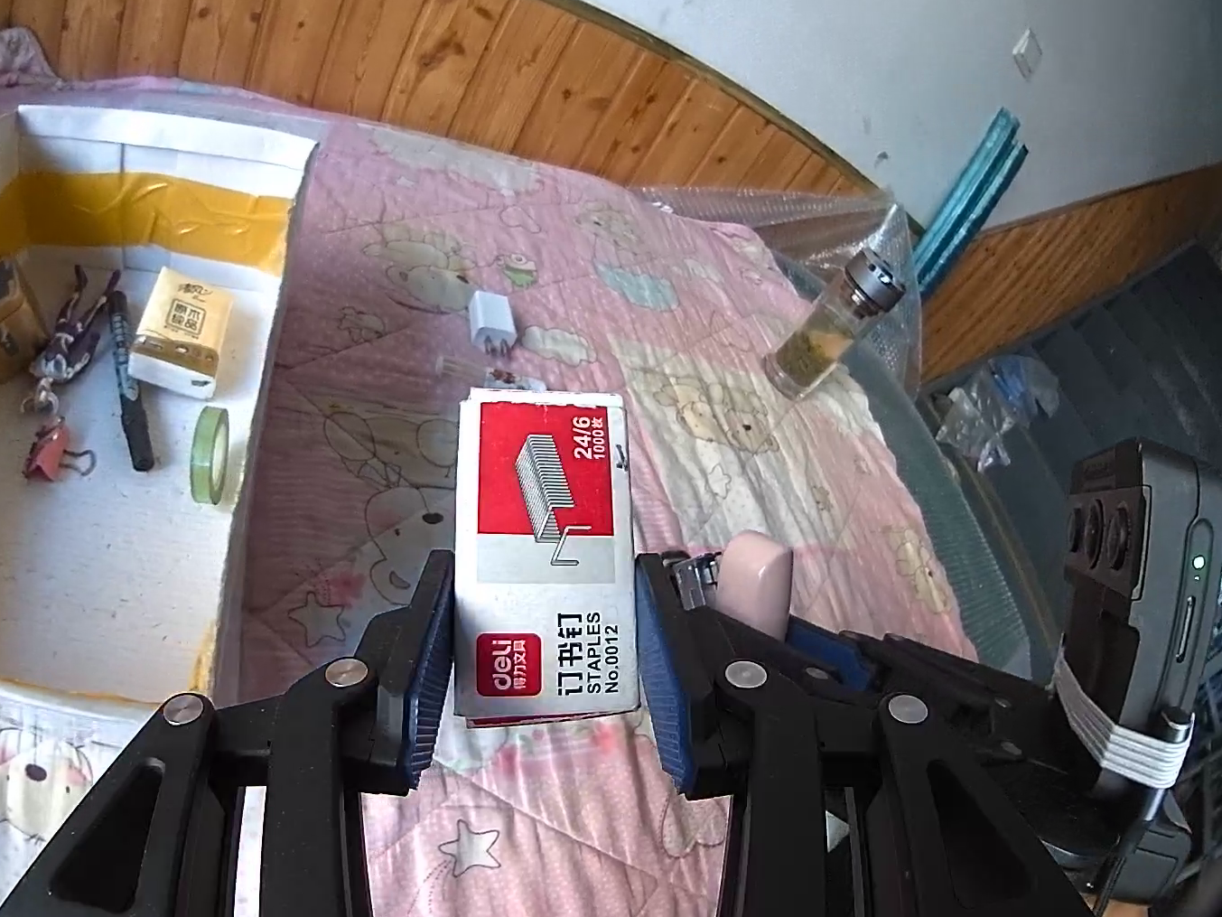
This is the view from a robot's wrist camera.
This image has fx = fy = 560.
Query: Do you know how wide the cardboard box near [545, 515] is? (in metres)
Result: Approximately 0.037 m
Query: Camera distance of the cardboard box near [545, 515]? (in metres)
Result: Approximately 0.115 m
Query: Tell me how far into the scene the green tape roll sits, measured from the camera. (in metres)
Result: Approximately 0.222 m
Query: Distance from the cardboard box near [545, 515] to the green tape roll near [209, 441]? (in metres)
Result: Approximately 0.187 m
